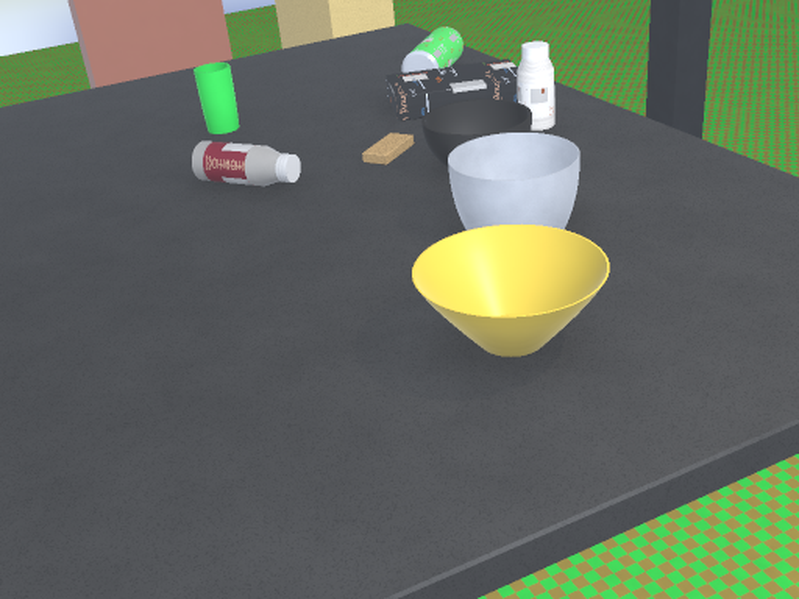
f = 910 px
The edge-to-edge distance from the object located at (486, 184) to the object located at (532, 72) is 197 mm.
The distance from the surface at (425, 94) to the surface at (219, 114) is 261 mm.
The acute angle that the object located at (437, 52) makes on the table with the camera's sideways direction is 72°.
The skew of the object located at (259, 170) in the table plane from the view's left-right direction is 25°.
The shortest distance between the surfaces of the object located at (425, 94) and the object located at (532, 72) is 57 mm.
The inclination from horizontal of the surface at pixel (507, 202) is 85°.
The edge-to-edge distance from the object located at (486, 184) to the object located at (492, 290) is 66 mm.
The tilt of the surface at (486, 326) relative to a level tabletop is 56°.
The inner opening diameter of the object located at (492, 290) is 137 mm.
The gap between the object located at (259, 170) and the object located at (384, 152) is 78 mm.
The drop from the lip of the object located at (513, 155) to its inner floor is 63 mm.
